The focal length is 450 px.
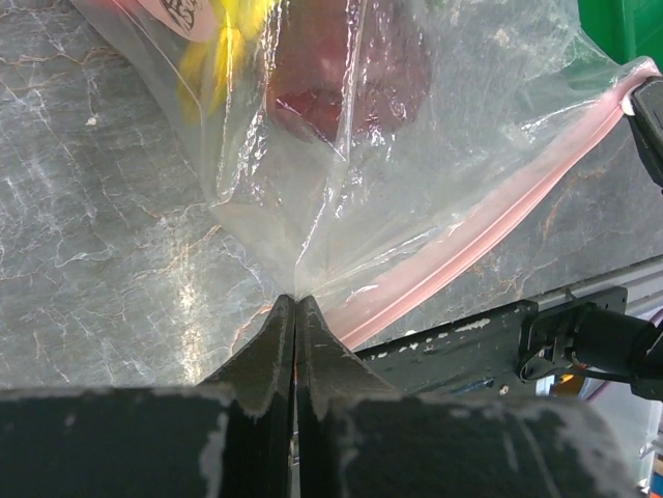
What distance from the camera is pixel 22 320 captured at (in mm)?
200

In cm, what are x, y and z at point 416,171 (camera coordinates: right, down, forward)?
(5.2, -4.8, 28.1)

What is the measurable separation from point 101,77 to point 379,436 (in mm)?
224

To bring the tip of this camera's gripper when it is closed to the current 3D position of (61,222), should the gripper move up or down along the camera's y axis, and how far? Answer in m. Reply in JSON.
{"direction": "up", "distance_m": 0.032}

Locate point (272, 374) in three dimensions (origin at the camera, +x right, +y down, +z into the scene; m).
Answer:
(-0.011, 0.024, 0.084)

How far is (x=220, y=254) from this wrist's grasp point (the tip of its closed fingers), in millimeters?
117

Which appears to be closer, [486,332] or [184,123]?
[184,123]

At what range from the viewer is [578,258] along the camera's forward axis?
0.491 m

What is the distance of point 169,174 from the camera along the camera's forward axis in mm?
228

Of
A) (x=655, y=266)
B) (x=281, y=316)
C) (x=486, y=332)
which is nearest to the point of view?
(x=281, y=316)

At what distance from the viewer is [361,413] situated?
33 mm

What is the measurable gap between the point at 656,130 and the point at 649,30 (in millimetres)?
323

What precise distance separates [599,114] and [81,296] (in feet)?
0.934

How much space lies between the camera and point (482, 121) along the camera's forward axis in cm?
29.2

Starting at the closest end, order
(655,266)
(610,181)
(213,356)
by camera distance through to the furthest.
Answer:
(213,356) → (610,181) → (655,266)

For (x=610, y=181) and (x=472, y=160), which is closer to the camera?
(x=472, y=160)

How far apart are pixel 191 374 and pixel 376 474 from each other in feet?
0.811

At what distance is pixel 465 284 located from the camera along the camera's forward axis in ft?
1.265

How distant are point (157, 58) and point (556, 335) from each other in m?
0.443

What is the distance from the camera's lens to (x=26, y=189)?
192 mm

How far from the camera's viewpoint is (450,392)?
40.1cm

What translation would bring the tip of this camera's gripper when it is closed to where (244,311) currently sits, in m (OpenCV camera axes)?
(-0.040, 0.019, 0.120)

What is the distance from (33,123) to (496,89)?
26.4 centimetres

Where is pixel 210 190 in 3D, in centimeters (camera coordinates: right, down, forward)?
(-6.6, -3.2, 24.0)

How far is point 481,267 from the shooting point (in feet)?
1.294

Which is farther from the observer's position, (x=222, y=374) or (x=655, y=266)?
(x=655, y=266)

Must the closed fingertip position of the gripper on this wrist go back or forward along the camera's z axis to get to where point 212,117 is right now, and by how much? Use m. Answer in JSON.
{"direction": "forward", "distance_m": 0.073}
